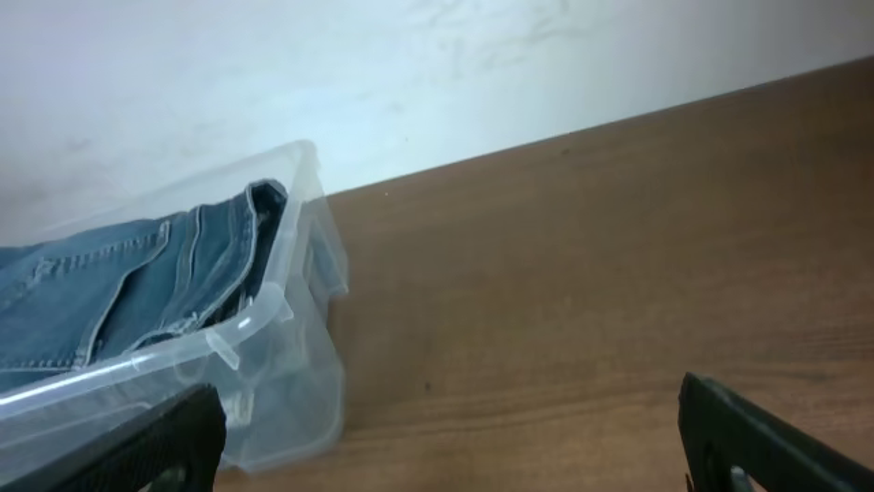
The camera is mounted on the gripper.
Could you estimate how far the denim located at column 111, row 289 is from the camera in mm?
Answer: ~357 mm.
How far forward until the jaws are level with the container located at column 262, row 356 in mm?
Answer: ~141 mm.
Should the hand be moved left or right to match up with the container?
Answer: Left.
Find the left/right offset of the denim located at column 111, row 289 relative to the tips of the gripper. [mm]
Answer: Left by 263 mm.
